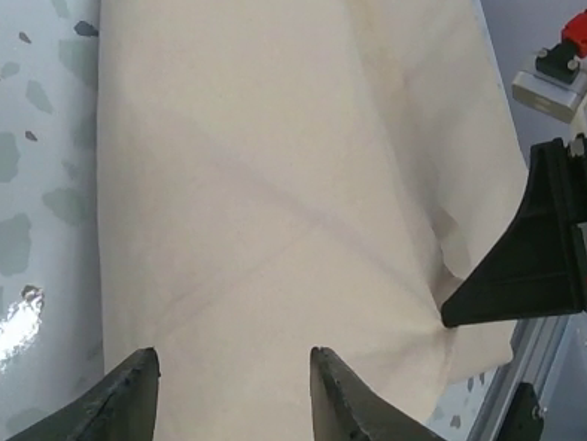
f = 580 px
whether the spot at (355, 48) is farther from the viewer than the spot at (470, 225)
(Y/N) N
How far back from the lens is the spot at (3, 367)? 21.2 centimeters
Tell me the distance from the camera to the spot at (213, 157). 26.8 centimeters
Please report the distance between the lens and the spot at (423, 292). 36.9 centimeters
